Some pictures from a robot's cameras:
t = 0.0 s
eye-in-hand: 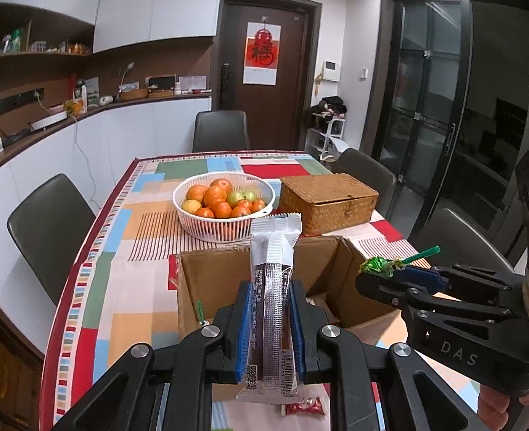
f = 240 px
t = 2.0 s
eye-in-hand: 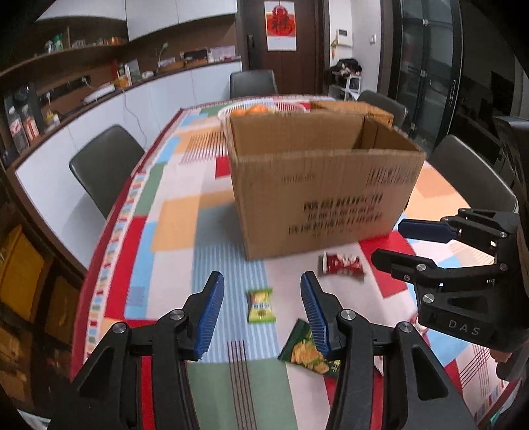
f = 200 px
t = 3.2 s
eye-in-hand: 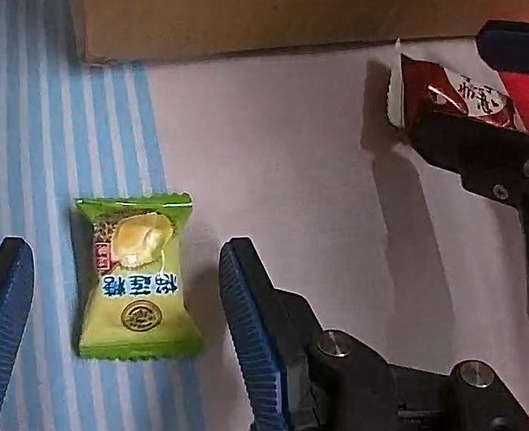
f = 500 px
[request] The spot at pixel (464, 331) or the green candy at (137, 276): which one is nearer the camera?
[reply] green candy at (137, 276)
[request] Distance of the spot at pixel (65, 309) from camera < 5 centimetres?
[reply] No.
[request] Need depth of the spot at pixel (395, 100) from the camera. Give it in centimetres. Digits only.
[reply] 15.2
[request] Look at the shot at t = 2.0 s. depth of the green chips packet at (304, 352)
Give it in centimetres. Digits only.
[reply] 17.7
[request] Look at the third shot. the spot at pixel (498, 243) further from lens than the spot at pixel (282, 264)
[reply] Yes.
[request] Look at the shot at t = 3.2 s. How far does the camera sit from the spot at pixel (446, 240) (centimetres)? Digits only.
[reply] 15.3
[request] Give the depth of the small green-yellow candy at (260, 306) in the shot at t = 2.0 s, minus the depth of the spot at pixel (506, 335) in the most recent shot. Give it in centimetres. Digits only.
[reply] 6.4
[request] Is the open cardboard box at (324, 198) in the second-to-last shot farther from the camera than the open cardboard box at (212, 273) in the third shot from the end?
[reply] No.
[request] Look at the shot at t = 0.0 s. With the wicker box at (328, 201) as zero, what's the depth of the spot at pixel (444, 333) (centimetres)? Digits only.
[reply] -45.9
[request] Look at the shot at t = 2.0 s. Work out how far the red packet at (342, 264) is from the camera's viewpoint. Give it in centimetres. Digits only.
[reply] 23.6
